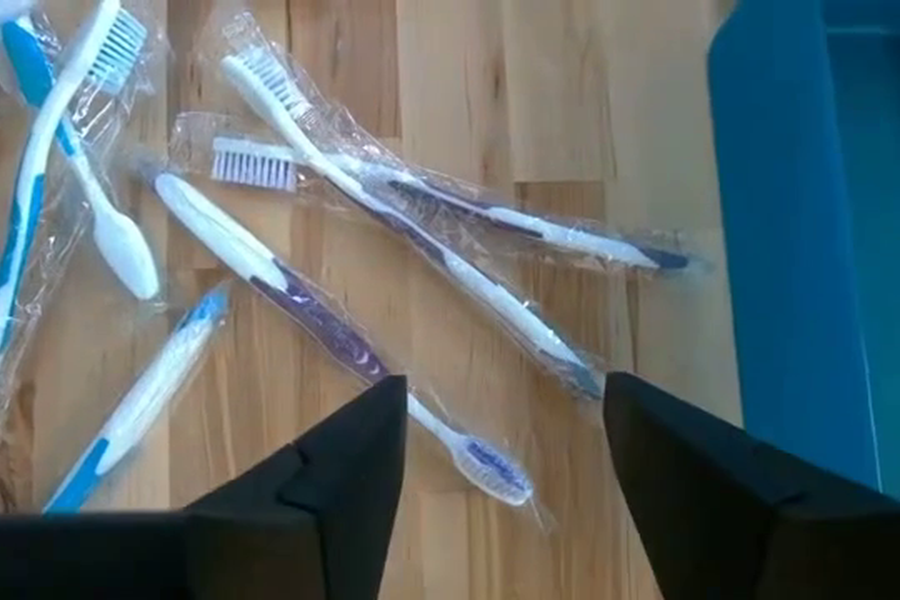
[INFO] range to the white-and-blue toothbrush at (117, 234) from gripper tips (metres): 0.152
